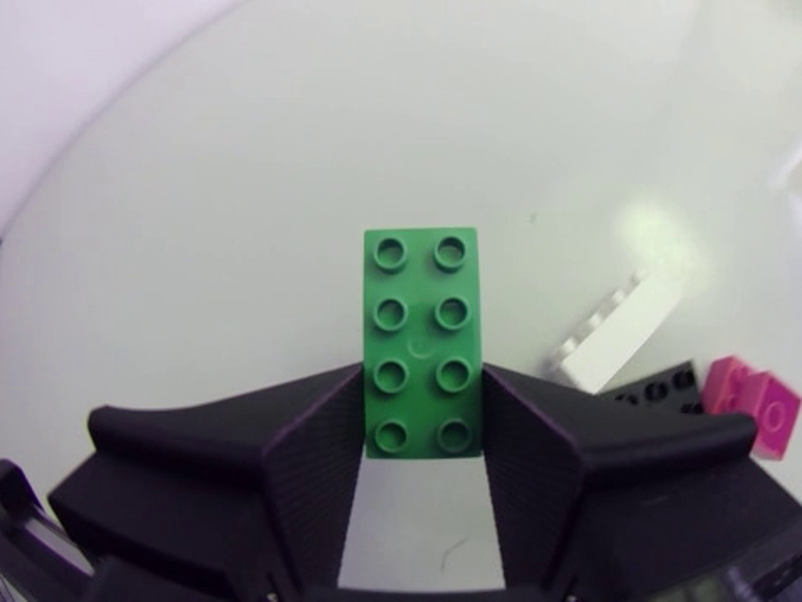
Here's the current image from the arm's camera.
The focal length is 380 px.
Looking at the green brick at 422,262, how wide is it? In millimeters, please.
approx. 29 millimeters

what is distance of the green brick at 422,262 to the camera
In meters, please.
approx. 0.099 meters

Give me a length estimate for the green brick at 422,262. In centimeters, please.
approx. 6.0 centimeters

